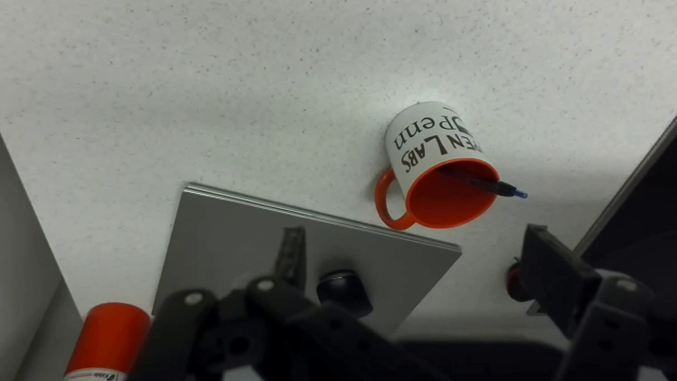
Does pixel (229, 360) or pixel (511, 50) sit farther from the camera? Format: JSON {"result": "pixel (511, 50)"}
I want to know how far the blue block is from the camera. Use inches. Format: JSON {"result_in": null}
